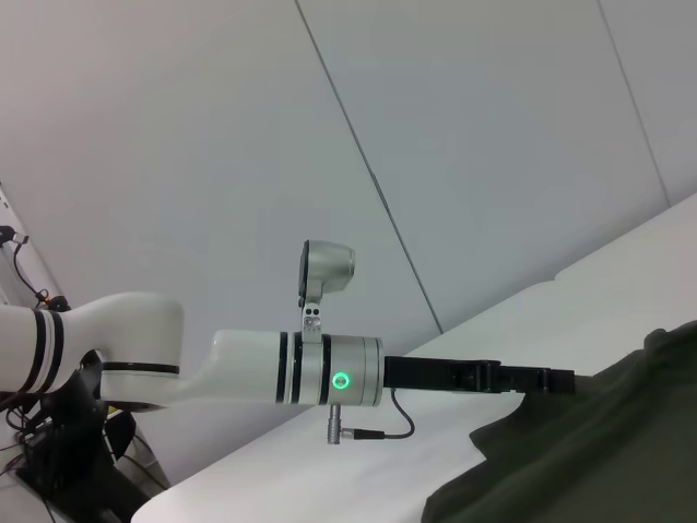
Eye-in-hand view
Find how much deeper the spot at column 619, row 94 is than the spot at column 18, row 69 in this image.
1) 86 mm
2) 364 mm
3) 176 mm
3
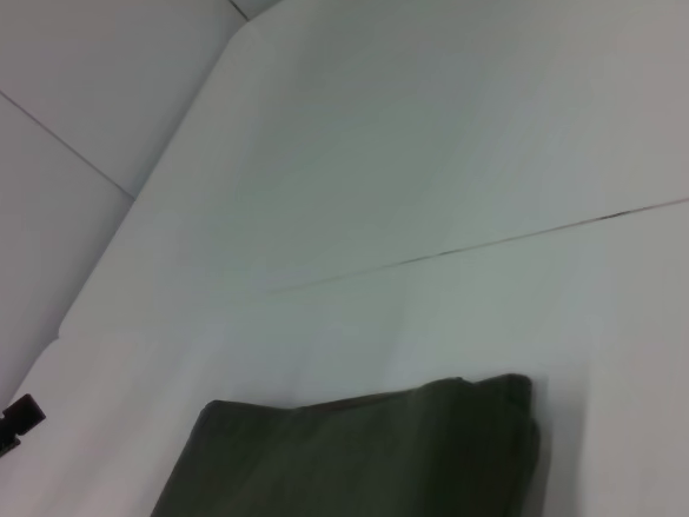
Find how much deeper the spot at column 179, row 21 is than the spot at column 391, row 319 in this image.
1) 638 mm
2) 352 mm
1
